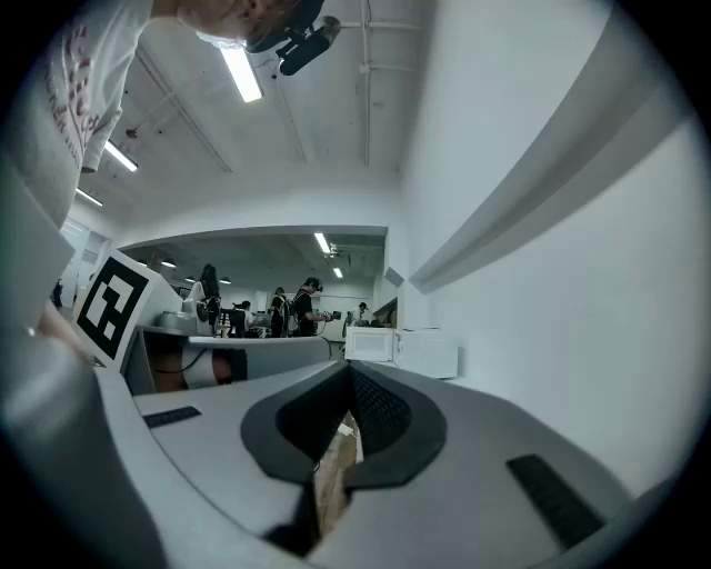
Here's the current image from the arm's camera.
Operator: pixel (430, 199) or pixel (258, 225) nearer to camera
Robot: pixel (430, 199)
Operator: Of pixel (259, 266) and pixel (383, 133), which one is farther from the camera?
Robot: pixel (259, 266)
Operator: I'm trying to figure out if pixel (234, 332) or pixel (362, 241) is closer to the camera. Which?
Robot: pixel (234, 332)
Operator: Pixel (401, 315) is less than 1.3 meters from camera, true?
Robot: Nope
